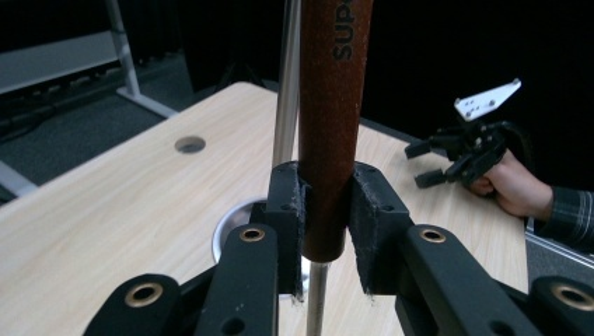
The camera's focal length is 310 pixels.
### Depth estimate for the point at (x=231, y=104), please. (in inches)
24.1 inches.

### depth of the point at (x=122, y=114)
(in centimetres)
168.1 centimetres.

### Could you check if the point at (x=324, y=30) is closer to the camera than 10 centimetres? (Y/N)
Y.

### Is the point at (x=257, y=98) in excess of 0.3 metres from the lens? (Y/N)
Y.

